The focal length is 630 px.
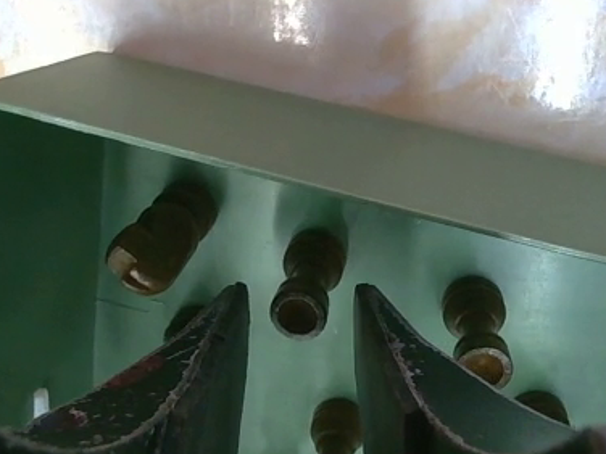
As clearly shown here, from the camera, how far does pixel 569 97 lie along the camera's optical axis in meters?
0.15

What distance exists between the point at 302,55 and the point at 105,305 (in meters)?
0.10

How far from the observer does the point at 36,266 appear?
0.15 meters

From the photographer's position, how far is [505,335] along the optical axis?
0.17m

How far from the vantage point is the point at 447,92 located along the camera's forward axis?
0.498 feet

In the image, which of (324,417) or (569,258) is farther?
(324,417)

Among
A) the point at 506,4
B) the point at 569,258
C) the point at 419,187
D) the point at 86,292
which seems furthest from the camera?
the point at 86,292

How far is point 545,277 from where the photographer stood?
6.54 inches

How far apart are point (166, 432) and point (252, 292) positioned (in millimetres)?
114

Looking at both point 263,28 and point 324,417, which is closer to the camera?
point 263,28

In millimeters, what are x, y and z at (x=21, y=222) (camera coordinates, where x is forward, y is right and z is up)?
(138, -61, 1)

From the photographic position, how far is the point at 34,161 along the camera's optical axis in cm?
13.8

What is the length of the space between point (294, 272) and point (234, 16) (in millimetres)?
64

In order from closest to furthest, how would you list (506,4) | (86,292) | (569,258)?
(506,4), (569,258), (86,292)

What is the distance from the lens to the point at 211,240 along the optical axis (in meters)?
0.18

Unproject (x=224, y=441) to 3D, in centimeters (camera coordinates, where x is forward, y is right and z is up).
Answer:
(10.5, -1.3, -3.5)

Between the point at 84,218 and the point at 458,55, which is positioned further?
the point at 84,218

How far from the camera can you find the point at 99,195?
177mm

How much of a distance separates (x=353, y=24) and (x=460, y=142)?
0.124 feet

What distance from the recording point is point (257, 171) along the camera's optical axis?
0.10 meters

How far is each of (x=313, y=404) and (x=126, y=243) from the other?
0.280 ft

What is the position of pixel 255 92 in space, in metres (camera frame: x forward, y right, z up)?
(0.151, -0.011, 0.032)
